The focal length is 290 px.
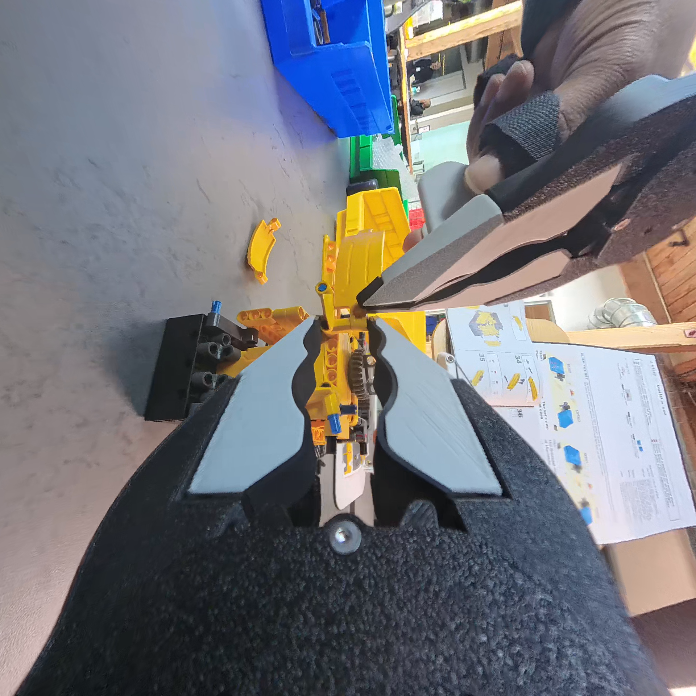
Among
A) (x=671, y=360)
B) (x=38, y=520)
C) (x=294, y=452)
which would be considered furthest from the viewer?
(x=671, y=360)

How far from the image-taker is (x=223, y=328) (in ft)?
0.488

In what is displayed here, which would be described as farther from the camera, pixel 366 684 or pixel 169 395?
pixel 169 395

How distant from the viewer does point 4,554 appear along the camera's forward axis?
0.320ft

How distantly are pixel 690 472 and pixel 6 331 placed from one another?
3848 mm

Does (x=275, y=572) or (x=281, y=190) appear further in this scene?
(x=281, y=190)

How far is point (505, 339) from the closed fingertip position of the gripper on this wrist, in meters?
0.375

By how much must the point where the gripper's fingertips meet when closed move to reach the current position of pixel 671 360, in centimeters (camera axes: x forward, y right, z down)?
(259.0, 303.5, 12.8)

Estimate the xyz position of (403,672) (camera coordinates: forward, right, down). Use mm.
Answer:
(38, 7, 42)

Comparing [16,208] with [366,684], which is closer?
[366,684]

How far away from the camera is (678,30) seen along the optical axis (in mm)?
105

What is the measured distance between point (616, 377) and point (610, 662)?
0.609 metres

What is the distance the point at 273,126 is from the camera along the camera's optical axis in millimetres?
305

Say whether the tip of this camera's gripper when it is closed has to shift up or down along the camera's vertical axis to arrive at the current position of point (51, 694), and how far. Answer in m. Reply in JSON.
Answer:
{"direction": "down", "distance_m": 0.060}

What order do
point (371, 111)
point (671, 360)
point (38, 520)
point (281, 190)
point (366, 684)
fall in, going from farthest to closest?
point (671, 360) → point (371, 111) → point (281, 190) → point (38, 520) → point (366, 684)

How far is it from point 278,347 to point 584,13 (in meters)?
0.178

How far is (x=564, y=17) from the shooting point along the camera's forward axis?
12.6 cm

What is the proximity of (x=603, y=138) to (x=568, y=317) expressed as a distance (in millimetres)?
4525

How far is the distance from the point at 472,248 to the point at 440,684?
0.117 m

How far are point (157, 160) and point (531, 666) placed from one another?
23.6 cm

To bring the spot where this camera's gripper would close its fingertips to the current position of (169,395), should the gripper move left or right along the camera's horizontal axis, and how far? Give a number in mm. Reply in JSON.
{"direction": "left", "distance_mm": 88}

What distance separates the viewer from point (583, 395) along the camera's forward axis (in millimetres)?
454

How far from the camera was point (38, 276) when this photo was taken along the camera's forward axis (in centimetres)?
11.2

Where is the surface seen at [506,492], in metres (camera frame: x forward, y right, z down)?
(0.063, 0.034, 0.031)

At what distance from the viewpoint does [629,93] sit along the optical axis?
0.089m

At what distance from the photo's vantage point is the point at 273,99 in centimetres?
30.6

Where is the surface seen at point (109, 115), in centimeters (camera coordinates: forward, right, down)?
(14.1, -11.5, -11.2)
